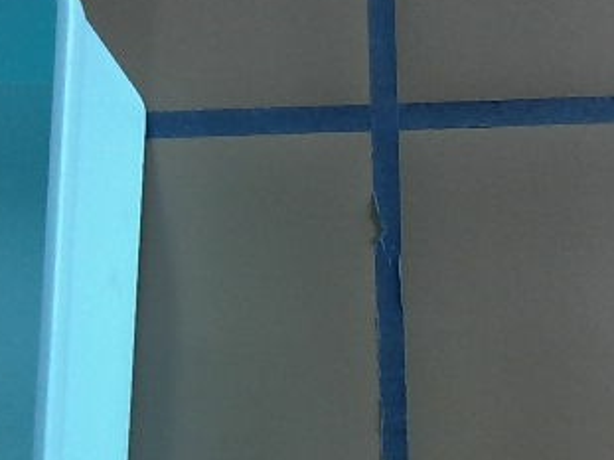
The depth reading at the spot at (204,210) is 36 centimeters.
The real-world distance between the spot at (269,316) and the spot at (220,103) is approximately 8 centimeters.
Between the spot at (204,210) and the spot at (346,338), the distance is 7 centimeters.
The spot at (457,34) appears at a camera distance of 36 centimeters.
